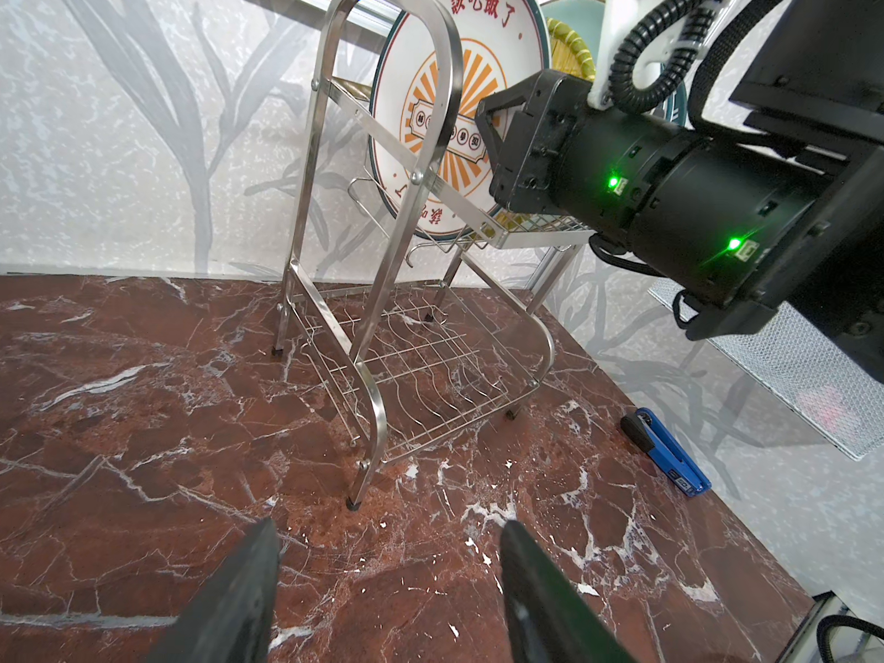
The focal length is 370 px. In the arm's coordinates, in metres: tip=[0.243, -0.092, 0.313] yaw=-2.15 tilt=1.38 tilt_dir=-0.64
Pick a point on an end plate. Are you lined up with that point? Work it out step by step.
End plate: at (405, 75)
Where the gripper would land if lowered vertically: below the image
Gap right in the image ≈ -0.007 m
Gap up in the image ≈ 0.363 m
Image right, in the arm's axes = (cos(yaw), sin(yaw)) = (cos(-2.15), sin(-2.15)) = (-0.547, -0.837)
Image up, in the arm's axes = (-sin(yaw), cos(yaw)) = (0.837, -0.547)
Move = gap right * image right + gap up * image up = -0.007 * (-0.547, -0.837) + 0.363 * (0.837, -0.547) = (0.308, -0.193) m
New position = tip + move = (0.243, -0.092) + (0.308, -0.193) = (0.551, -0.285) m
Distance to move = sqrt(0.308^2 + (-0.193)^2) = 0.363 m
Lined up (within 0.02 m)? 0.363 >= 0.02, so no
